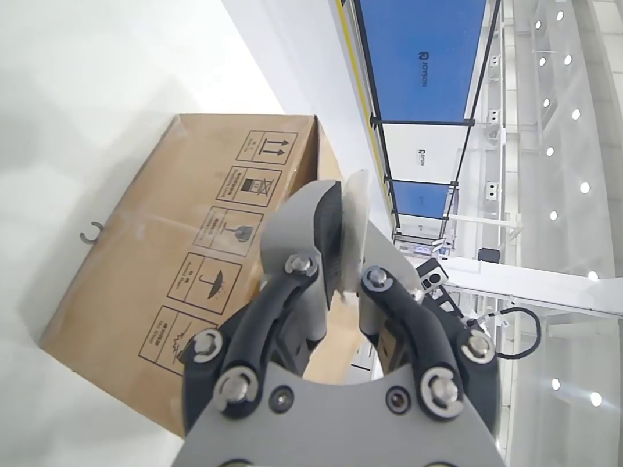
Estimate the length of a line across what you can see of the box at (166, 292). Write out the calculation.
Real size: about 23.2 cm
Edges: (105, 391), (276, 115)
Size in pixels = sqrt((276 - 105)^2 + (391 - 115)^2) = 325 px
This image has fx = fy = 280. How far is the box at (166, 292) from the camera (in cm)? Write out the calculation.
Depth = focal length * real size / size in pixels = 280 * 23.2 / 325 = 20.0 cm
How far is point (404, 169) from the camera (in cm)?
410.6
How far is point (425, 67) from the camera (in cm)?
247.1
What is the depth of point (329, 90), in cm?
211.4
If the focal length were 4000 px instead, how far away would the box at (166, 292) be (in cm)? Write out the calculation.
Depth = focal length * real size / size in pixels = 4000 * 23.2 / 325 = 285.5 cm
